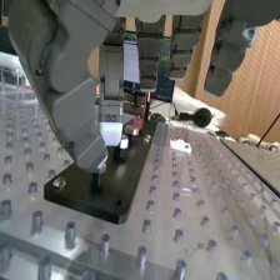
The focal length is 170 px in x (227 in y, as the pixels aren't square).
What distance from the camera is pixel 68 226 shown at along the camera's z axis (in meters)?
0.113

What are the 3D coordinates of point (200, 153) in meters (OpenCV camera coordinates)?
(0.113, 0.020, 0.330)

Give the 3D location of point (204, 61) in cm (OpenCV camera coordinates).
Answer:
(91.5, -85.6, 249.6)

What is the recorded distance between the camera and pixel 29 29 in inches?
2.34

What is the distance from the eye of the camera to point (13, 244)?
98 millimetres

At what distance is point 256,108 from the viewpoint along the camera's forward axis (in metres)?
2.579

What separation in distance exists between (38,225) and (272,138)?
3.282 metres

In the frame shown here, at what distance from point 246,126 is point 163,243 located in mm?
2959

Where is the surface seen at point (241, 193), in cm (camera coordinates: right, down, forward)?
(12.6, 5.1, 21.4)

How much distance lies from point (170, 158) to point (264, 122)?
117.55 inches

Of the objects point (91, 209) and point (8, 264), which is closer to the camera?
point (8, 264)

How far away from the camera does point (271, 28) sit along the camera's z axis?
238.9 centimetres

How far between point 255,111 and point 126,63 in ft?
7.536

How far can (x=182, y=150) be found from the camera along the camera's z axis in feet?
1.036

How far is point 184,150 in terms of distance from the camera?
314 mm

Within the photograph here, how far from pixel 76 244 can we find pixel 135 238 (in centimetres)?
3.9

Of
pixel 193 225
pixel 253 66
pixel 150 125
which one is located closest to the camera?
pixel 193 225

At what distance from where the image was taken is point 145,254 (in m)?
0.107

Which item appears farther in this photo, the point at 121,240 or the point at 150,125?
the point at 150,125

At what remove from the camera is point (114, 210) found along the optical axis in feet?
0.417

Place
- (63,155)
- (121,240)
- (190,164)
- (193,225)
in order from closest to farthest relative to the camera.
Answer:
1. (121,240)
2. (193,225)
3. (63,155)
4. (190,164)

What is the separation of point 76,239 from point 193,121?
1.107m

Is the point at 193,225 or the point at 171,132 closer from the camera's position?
the point at 193,225
